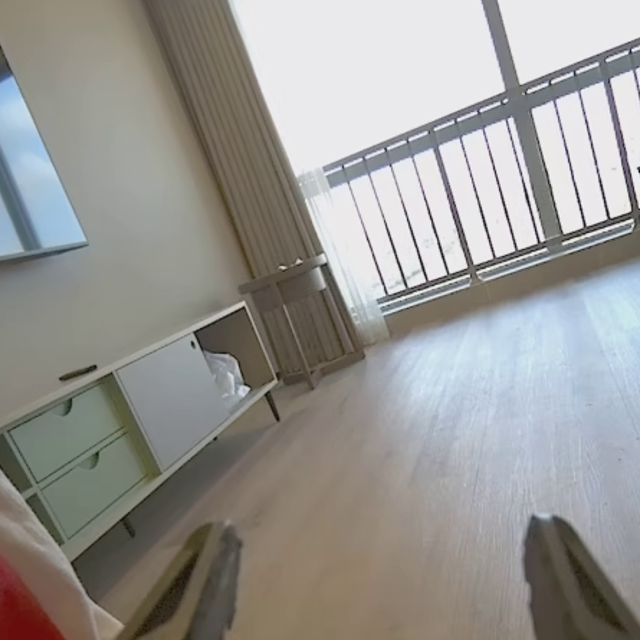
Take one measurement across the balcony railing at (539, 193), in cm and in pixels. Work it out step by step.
Actual size ≈ 75.5 cm
Edge pixels: (502, 95), (561, 252)
Size in the image = sqrt((561 - 502)^2 + (252 - 95)^2) = 168 px
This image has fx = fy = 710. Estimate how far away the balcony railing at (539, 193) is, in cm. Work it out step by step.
Depth = focal length * actual size / size in the image = 710 * 75.5 / 168 = 319.1 cm
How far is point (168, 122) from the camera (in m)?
3.184
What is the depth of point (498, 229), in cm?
341.6
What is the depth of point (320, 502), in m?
1.821
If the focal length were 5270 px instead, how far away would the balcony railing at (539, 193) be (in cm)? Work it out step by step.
Depth = focal length * actual size / size in the image = 5270 * 75.5 / 168 = 2368.4 cm
